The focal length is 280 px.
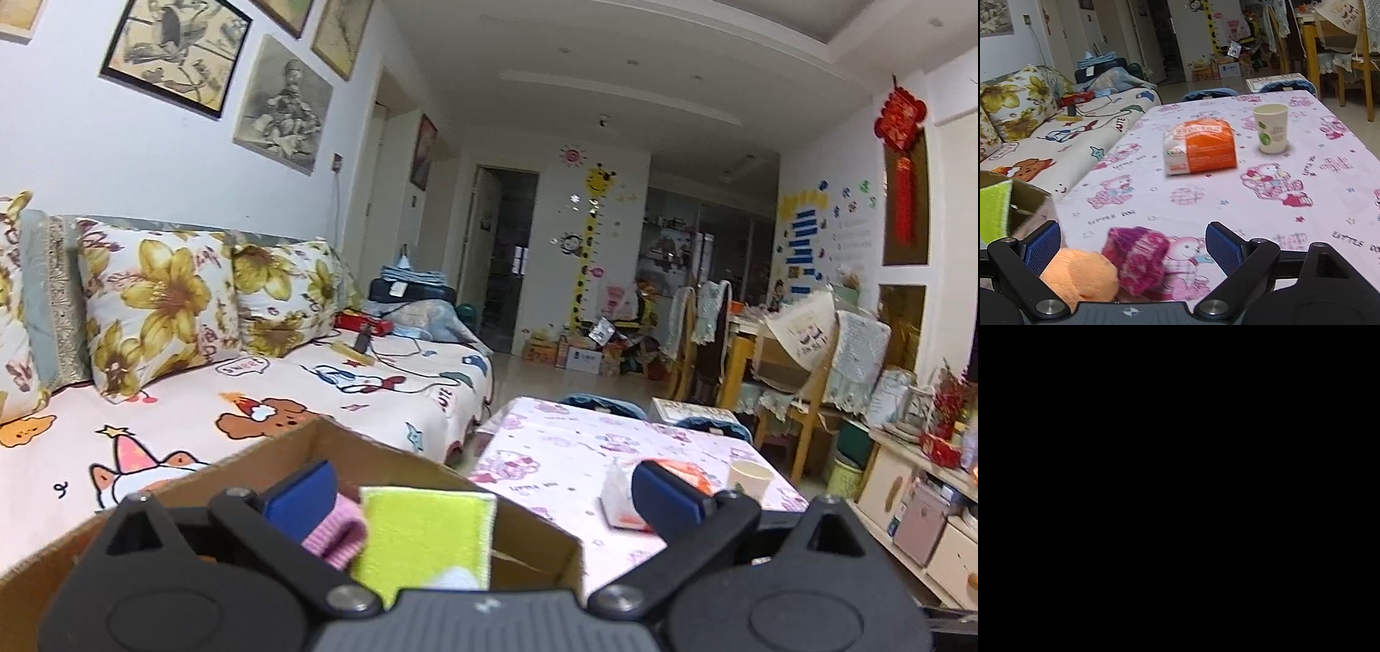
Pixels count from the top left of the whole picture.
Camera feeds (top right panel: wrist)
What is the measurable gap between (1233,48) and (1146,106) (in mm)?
2627

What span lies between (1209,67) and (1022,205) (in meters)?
3.783

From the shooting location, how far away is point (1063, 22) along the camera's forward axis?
2422 millimetres

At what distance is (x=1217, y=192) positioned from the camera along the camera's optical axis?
1.220 feet

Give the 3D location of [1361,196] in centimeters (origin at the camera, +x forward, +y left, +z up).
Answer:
(28.9, -22.6, -4.1)

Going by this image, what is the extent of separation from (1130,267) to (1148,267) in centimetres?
1.4

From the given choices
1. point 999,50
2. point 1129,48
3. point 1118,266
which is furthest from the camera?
point 1129,48

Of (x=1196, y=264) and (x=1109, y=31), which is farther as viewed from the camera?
(x=1109, y=31)

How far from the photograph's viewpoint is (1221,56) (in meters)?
3.656

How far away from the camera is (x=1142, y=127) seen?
0.712m

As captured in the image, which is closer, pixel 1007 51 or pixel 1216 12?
pixel 1007 51

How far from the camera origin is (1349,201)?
0.947 feet

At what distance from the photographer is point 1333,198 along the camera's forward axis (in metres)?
0.302

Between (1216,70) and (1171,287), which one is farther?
(1216,70)

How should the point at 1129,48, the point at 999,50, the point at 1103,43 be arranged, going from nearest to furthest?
the point at 999,50
the point at 1103,43
the point at 1129,48

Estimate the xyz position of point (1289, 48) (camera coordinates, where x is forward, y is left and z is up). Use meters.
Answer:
(2.016, -0.922, 0.901)

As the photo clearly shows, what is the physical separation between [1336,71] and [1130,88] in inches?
58.57

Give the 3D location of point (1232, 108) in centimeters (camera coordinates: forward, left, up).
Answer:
(72.7, -14.3, 14.3)

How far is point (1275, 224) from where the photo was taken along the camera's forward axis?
0.944 ft

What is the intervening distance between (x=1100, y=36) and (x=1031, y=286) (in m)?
3.319

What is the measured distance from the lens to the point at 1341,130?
478mm

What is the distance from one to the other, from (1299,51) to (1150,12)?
3.114 meters

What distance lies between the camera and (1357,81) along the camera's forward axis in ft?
5.891
